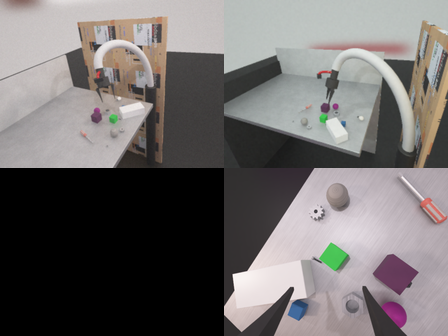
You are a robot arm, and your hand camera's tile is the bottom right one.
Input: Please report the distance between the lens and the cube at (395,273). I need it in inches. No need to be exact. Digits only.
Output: 8
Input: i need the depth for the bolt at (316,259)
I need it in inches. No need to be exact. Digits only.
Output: 11
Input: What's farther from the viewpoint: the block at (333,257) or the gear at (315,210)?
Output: gear
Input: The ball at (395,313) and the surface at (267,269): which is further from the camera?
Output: surface at (267,269)
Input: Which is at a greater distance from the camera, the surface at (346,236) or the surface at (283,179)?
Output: surface at (283,179)
